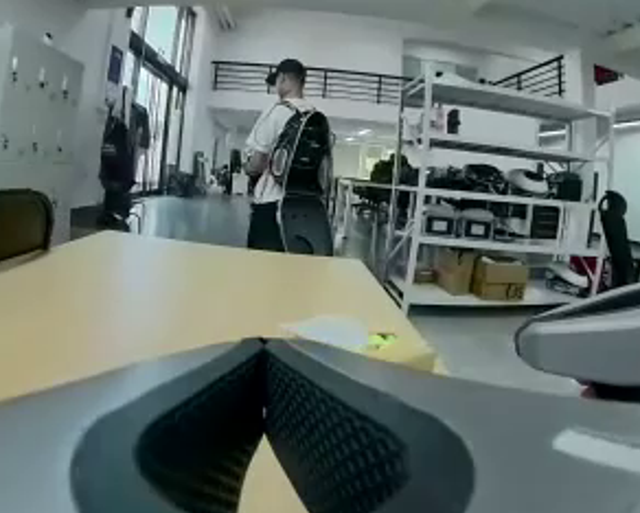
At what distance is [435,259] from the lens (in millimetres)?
2911

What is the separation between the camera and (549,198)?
2.634 metres

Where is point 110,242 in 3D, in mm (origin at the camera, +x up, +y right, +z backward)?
(25, -694, -976)

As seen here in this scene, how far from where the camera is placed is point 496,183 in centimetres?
250.0

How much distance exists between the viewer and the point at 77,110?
6.826 ft

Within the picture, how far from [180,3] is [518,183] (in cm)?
343.2

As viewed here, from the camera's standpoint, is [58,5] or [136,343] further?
[58,5]

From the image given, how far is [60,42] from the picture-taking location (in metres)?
2.024

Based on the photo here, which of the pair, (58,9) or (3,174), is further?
(58,9)

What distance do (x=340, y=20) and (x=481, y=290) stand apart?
4600 millimetres

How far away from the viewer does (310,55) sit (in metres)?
4.646

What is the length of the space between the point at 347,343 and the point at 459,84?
246.3 centimetres

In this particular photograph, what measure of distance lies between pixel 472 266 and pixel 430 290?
387mm

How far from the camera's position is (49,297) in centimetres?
53.5

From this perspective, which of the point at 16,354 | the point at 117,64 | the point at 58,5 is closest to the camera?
the point at 16,354

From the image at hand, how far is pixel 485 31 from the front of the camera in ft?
8.545

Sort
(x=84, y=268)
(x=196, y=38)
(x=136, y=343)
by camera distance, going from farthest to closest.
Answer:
(x=196, y=38) > (x=84, y=268) > (x=136, y=343)

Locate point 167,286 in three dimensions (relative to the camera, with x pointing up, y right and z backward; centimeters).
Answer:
(-7.9, -35.2, -73.2)

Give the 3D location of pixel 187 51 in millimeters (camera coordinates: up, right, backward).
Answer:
(3241, -2066, -4313)

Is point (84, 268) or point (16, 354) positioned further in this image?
point (84, 268)

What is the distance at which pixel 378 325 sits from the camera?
2.267 feet

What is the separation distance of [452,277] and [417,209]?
70.1 cm

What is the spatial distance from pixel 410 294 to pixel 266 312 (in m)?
2.128
